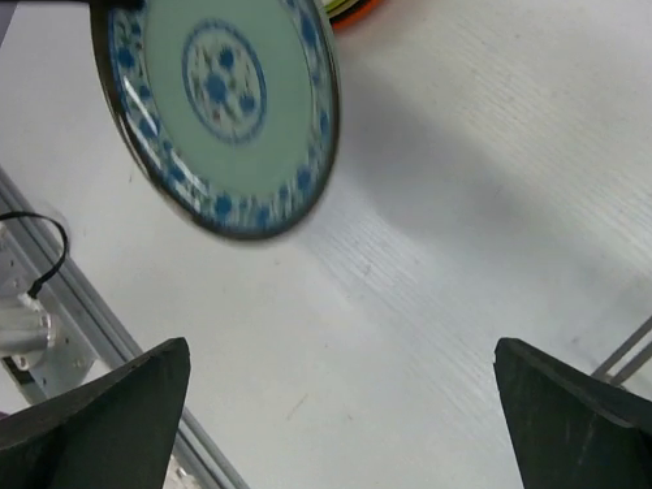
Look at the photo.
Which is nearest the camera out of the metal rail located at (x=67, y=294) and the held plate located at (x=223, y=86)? The held plate.
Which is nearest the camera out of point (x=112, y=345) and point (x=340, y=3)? Point (x=340, y=3).
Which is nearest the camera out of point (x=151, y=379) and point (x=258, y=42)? Point (x=151, y=379).
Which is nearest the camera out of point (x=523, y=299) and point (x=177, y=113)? Point (x=177, y=113).
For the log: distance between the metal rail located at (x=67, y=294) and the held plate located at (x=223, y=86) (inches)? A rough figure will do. 15 inches.
